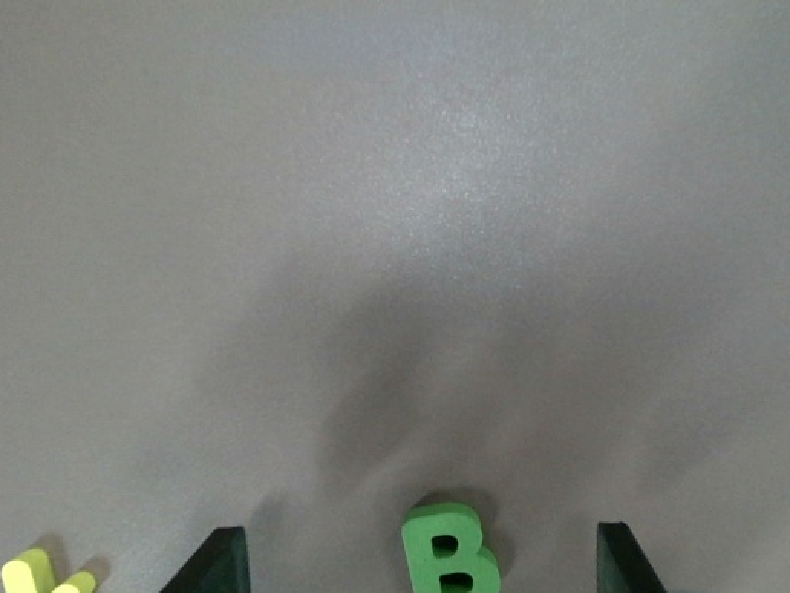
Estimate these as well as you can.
lateral and vertical TCP move to the chunky bright green toy letter @ (453, 569)	Right: 0.8 cm, down: 1.0 cm.
